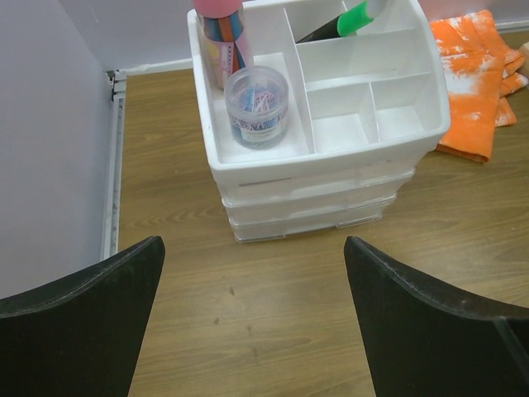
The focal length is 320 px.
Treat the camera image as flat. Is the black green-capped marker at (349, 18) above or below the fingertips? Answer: above
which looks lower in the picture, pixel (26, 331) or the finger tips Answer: pixel (26, 331)
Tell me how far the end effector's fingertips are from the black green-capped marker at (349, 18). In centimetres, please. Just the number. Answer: 25.9
